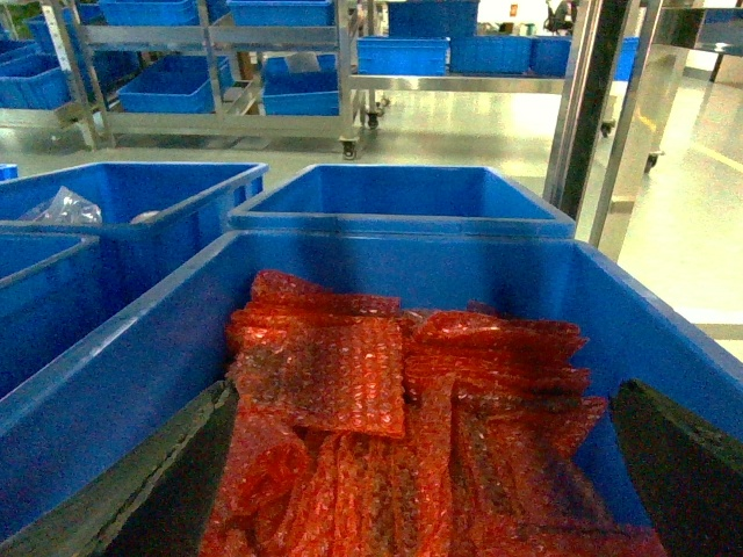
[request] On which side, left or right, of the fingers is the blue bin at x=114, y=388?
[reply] From what I can see, left.
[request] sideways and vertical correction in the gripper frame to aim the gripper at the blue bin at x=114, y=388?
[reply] It's 15.6 cm left and 10.4 cm down.
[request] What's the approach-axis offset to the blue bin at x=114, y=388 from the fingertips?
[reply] About 11.5 cm, forward only.
